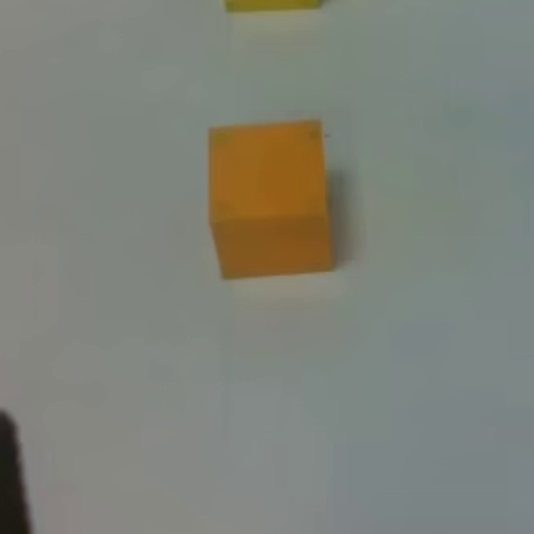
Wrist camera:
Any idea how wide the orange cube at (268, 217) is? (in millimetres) 38 mm, roughly.
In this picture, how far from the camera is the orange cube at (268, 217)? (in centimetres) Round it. Depth: 38 cm.
